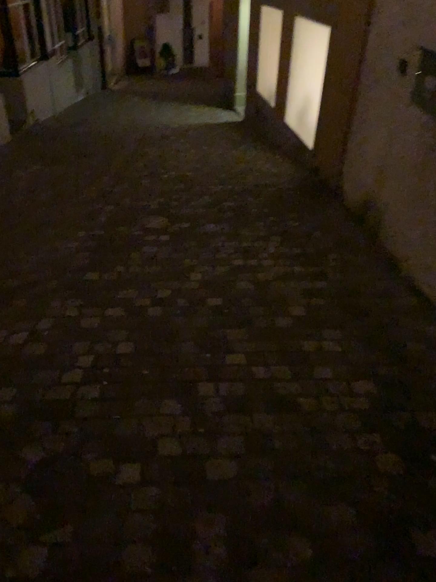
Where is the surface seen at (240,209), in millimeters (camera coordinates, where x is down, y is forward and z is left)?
(-607, 3877, -190)

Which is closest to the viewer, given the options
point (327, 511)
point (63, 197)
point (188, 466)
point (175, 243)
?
point (327, 511)

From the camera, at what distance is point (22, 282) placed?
270 cm

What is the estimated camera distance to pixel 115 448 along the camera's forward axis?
162 cm

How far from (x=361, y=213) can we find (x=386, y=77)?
92 cm

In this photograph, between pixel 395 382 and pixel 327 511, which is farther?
pixel 395 382

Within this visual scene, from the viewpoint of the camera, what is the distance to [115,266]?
289cm

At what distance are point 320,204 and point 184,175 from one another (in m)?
1.47

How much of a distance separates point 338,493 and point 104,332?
1256mm

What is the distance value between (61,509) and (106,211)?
272cm

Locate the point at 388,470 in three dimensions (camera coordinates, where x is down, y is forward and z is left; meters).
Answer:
(0.60, 1.55, -0.55)

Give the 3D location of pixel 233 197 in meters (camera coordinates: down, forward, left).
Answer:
(-0.74, 4.11, -0.14)

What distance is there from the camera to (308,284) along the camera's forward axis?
274 centimetres

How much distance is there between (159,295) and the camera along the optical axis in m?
2.58

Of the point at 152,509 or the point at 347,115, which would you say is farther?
the point at 347,115

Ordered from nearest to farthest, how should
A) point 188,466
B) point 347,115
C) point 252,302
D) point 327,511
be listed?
point 327,511, point 188,466, point 252,302, point 347,115

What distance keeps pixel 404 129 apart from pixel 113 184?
2.62 metres

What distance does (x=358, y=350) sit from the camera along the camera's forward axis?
2.17 m

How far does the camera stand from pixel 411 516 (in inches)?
55.4

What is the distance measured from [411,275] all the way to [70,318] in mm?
1899

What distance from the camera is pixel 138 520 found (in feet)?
4.53

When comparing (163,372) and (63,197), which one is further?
(63,197)

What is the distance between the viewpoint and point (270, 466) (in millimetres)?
1564
